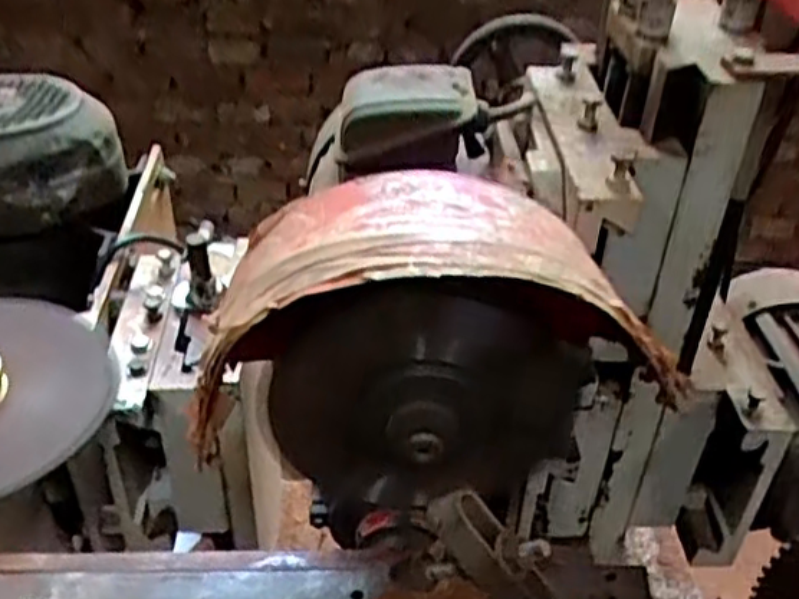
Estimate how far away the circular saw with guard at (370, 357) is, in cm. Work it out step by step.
Endpoints: (193, 389), (690, 389)
Actual span: about 30.3 cm
Span in pixels = 690 - 193 = 497 px
Focal length: about 860 px
Depth = focal length * actual span / span in pixels = 860 * 30.3 / 497 = 52.4 cm
